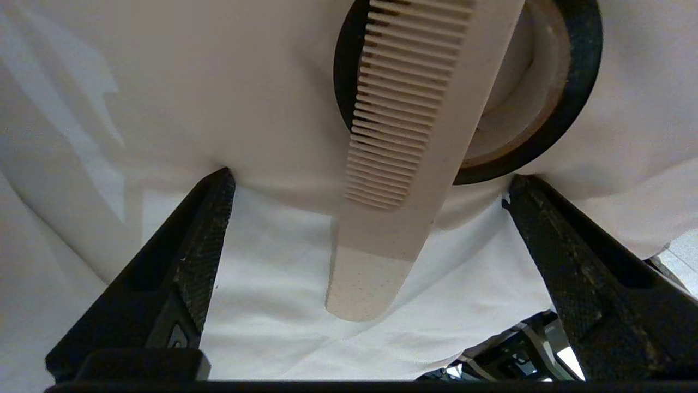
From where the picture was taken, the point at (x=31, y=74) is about 3.9 inches away.
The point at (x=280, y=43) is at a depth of 3.8 inches.
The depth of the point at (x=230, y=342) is 6.8 inches.
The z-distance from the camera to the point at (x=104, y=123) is 4.3 inches.
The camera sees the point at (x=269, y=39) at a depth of 3.8 inches.
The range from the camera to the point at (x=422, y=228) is 4.2 inches.
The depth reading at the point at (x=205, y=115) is 4.2 inches.
